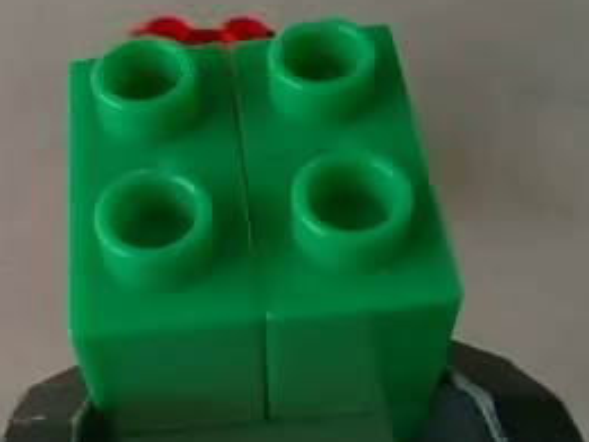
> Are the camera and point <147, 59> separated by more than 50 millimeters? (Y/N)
Y.
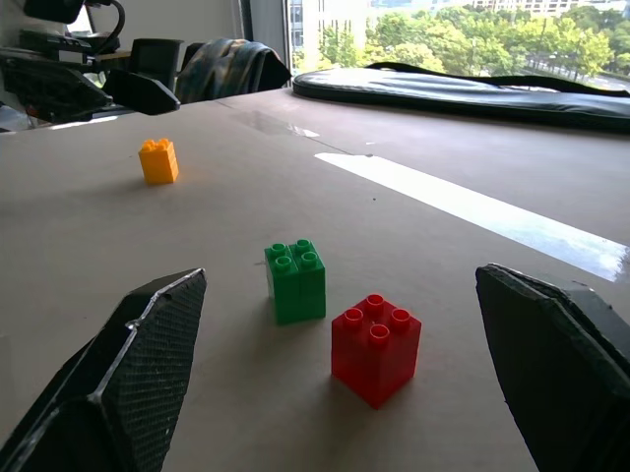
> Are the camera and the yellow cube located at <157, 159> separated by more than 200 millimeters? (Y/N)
Y.
